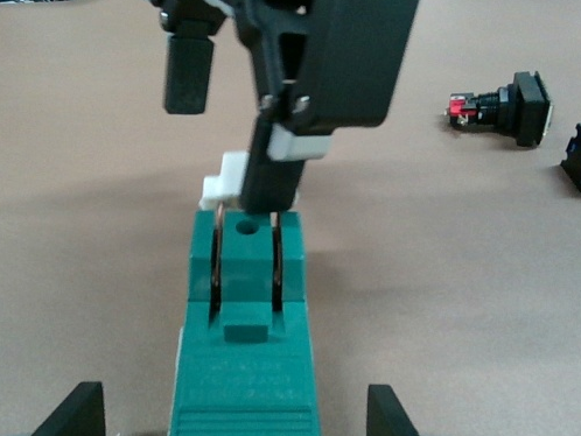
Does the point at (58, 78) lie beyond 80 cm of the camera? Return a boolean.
false
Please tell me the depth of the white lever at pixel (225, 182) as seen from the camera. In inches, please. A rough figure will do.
7 in
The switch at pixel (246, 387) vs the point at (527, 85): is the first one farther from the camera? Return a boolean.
false
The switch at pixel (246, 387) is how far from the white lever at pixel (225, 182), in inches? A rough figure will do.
3 in
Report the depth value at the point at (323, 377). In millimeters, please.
174 mm
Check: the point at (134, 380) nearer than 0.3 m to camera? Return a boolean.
true
